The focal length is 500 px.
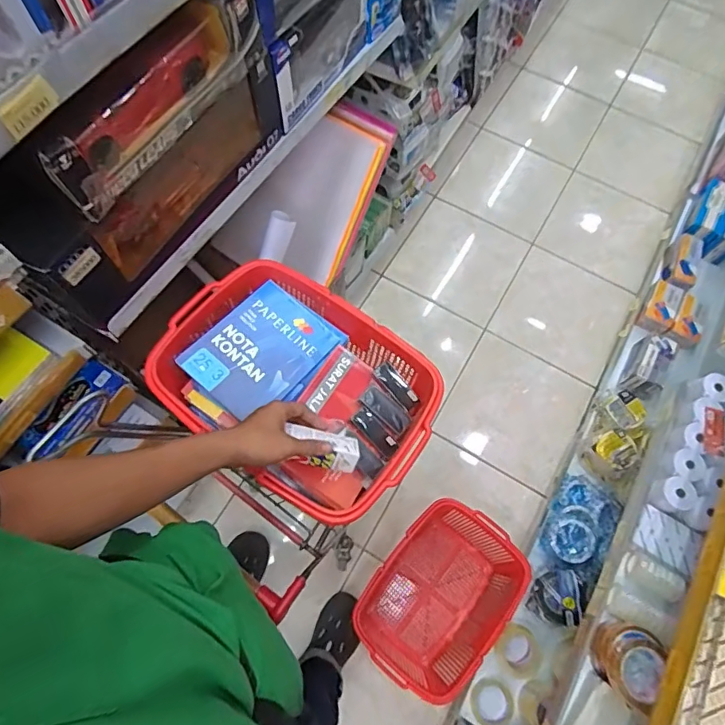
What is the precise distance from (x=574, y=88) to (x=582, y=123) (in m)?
0.206

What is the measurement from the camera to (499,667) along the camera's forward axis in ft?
3.890

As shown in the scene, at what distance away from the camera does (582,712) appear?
857 mm

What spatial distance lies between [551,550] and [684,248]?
0.992 m

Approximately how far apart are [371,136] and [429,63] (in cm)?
23.9

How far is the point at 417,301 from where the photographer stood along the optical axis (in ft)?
5.576

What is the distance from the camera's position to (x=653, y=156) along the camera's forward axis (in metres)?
1.761

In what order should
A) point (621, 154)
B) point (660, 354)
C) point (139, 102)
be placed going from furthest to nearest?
point (621, 154) > point (660, 354) > point (139, 102)

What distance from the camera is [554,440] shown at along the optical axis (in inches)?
60.17

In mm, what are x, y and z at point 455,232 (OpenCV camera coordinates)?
(332, -465, 1785)

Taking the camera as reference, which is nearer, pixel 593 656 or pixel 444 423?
pixel 593 656

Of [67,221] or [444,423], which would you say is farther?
[444,423]

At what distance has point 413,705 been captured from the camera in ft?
4.125

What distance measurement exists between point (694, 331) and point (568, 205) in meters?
0.633

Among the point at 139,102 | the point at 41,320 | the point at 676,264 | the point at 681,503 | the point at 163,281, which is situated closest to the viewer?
the point at 139,102

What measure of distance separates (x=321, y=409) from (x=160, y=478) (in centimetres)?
30.3

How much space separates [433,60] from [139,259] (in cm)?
86.1

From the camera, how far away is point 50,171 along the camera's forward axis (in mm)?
549

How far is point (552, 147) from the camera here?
6.778ft

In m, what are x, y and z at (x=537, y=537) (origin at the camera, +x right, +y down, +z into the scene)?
(0.447, 0.447, 1.277)

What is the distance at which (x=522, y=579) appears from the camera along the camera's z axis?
118.8cm

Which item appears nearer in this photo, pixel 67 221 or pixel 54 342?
pixel 67 221

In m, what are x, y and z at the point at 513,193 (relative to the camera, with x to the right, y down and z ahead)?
(0.555, -0.622, 1.836)
